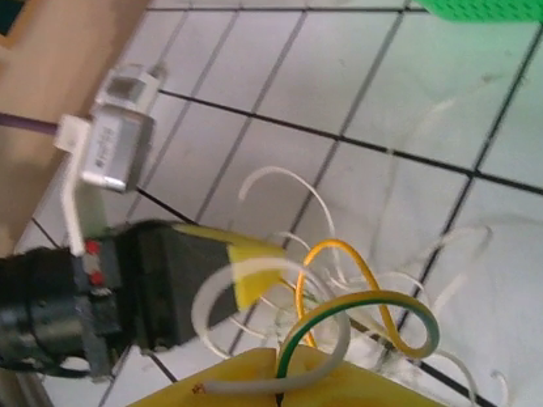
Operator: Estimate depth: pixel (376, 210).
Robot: 30.6 cm
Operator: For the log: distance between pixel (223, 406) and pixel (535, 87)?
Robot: 25.9 cm
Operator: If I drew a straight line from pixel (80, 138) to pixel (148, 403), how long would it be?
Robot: 20.6 cm
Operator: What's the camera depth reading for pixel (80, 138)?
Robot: 25.3 cm
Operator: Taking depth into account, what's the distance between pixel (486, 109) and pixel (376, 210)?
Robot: 8.2 cm
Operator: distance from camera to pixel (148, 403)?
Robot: 7.2 cm
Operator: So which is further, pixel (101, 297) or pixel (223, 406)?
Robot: pixel (101, 297)
